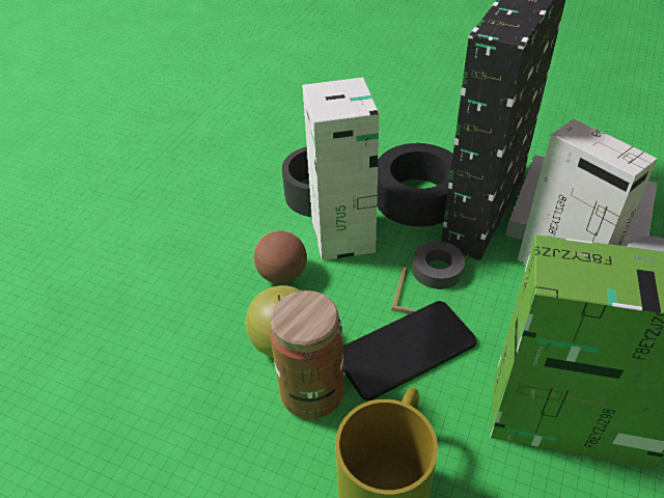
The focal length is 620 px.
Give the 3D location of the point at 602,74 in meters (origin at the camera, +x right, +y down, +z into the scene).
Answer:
(0.452, -0.292, 1.043)

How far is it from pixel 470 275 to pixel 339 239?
160 mm

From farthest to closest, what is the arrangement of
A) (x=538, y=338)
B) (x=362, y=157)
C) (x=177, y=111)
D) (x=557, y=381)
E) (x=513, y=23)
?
(x=177, y=111) > (x=362, y=157) > (x=513, y=23) > (x=557, y=381) > (x=538, y=338)

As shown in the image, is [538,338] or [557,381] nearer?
[538,338]

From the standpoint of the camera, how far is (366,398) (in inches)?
24.44

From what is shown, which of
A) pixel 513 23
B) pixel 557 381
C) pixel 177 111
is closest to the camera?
pixel 557 381

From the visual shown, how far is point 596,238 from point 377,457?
31.4 cm

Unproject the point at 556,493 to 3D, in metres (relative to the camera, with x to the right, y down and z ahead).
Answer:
(0.199, 0.217, 0.553)

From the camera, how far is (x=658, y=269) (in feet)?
1.490

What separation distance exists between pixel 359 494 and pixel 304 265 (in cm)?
29.8

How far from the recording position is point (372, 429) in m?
0.543

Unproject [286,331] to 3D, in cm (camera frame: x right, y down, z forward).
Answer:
(-3.8, 7.0, 53.0)

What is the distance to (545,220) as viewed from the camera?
68.5cm

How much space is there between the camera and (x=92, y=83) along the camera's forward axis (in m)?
1.072

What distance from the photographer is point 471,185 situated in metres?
0.684

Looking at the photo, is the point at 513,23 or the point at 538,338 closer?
the point at 538,338

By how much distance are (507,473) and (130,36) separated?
102.6cm

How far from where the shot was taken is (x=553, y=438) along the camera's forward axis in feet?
1.861

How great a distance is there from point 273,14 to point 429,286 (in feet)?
2.493

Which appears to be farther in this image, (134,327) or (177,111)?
(177,111)

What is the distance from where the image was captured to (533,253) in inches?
18.74

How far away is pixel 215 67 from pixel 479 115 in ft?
2.033

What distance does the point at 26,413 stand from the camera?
0.626 metres
